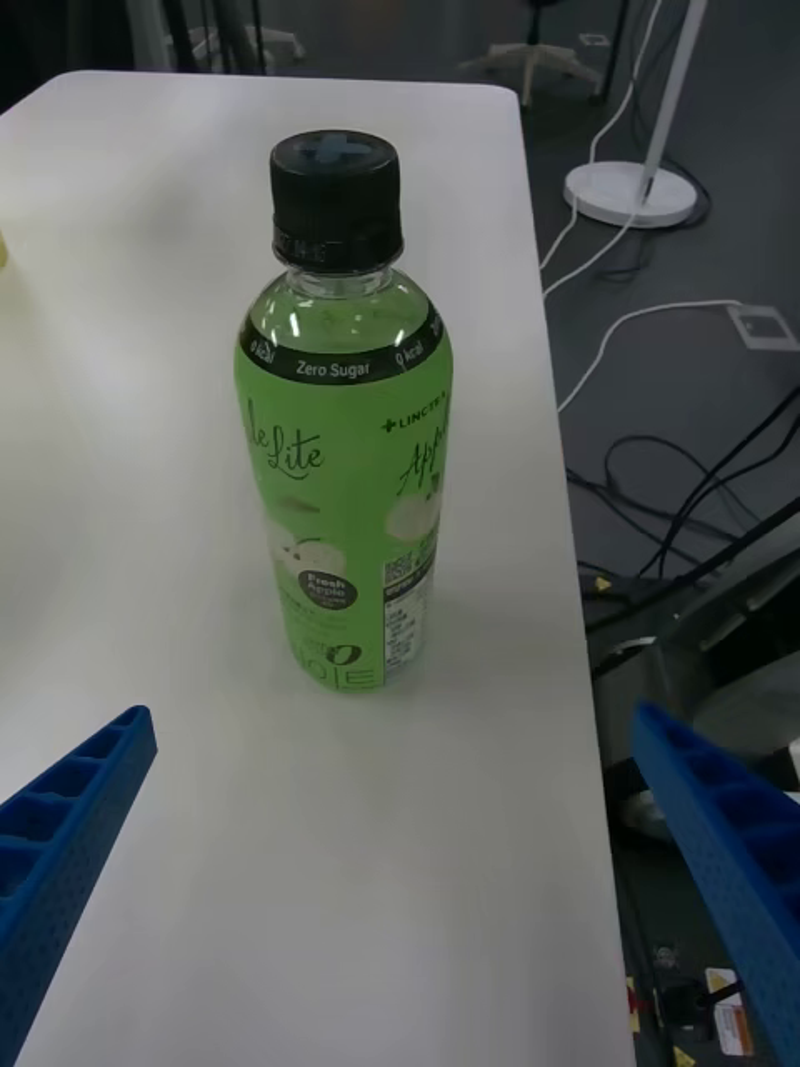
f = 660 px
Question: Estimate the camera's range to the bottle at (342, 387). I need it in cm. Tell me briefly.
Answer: Approximately 16.5 cm.

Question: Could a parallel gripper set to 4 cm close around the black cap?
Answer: yes

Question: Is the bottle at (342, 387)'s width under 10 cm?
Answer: yes

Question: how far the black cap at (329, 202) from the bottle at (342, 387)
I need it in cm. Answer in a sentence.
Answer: I get 4.2 cm.

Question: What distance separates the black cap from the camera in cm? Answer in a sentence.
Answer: Its depth is about 14.3 cm.

